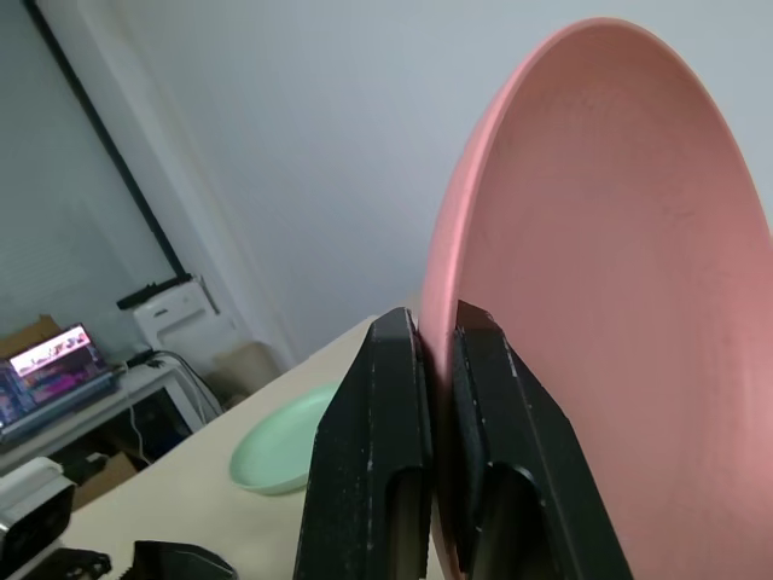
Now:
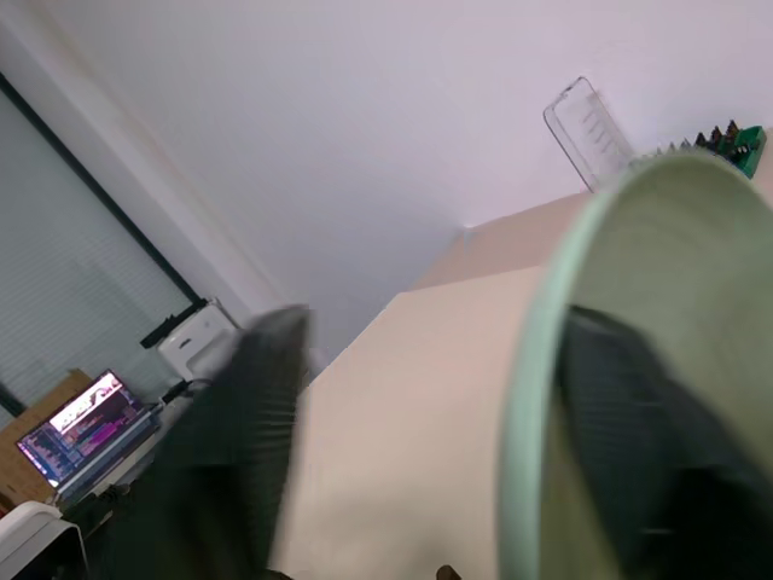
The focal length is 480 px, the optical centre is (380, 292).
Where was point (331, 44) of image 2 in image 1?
[360, 74]
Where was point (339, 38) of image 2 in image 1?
[369, 71]
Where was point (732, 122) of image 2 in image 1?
hidden
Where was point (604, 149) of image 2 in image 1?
hidden
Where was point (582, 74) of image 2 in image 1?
hidden
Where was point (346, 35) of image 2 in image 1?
[375, 70]
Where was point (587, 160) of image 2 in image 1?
hidden
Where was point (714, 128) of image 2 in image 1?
hidden
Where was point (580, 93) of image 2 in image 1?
hidden
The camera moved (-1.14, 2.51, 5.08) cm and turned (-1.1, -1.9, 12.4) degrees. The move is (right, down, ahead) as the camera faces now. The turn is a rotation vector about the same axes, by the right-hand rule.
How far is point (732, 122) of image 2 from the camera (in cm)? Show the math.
In image 1: hidden, so can't triangulate
Depth: about 54.6 cm
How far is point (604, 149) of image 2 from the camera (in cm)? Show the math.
In image 1: hidden, so can't triangulate
Depth: about 64.7 cm
